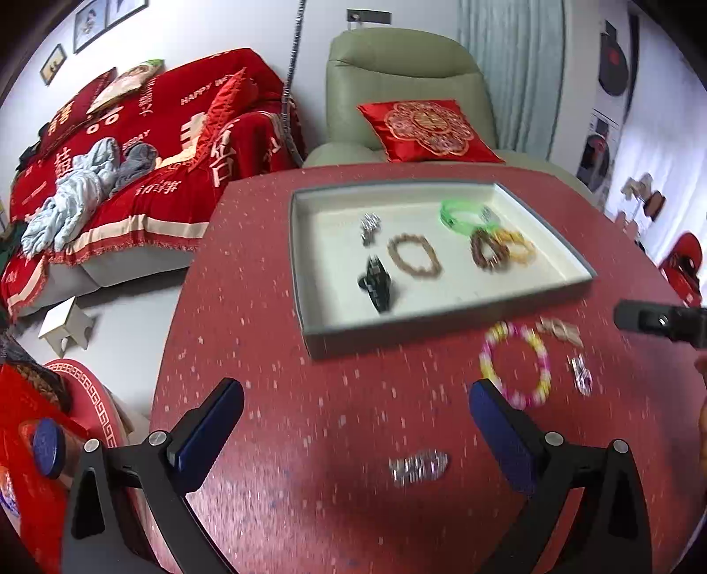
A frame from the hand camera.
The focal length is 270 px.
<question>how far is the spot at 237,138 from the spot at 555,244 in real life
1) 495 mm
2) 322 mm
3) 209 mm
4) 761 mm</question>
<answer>4</answer>
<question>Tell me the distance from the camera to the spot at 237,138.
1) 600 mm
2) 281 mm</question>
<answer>1</answer>
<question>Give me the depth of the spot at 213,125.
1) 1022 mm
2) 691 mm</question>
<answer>2</answer>
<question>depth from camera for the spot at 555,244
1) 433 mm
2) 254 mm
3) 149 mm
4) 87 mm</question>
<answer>2</answer>
